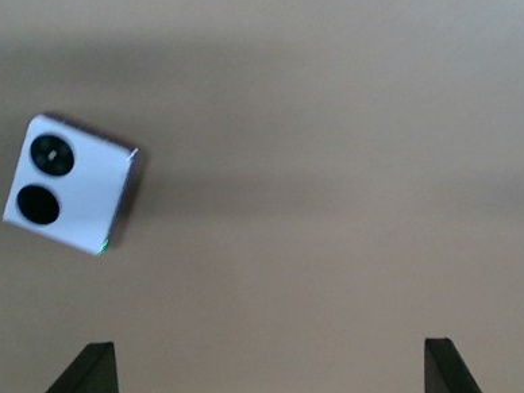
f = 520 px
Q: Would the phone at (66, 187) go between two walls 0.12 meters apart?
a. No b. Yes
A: b
